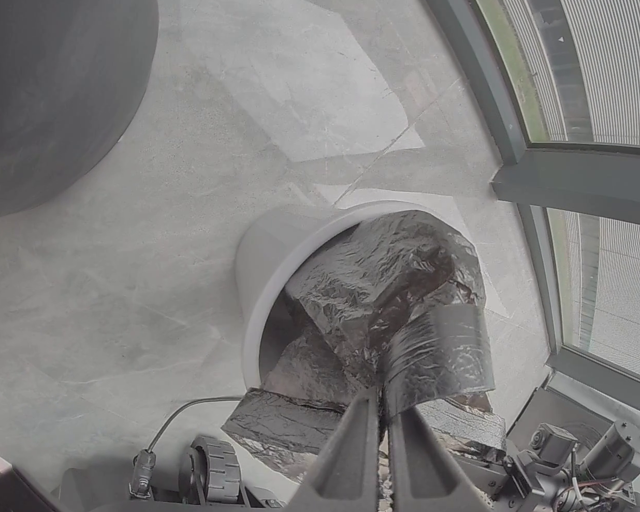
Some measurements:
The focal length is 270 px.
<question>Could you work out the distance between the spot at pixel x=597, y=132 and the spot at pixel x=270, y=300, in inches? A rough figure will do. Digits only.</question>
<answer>28</answer>
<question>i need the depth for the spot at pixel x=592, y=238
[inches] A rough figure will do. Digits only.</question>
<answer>22</answer>
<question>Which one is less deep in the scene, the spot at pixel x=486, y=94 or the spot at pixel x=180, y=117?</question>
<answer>spot at pixel x=180, y=117</answer>
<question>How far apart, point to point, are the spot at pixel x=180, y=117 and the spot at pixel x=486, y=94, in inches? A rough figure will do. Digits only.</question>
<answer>23</answer>
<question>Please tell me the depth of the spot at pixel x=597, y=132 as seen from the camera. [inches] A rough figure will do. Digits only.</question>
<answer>14</answer>
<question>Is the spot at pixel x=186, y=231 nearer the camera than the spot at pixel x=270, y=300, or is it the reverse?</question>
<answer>spot at pixel x=270, y=300</answer>
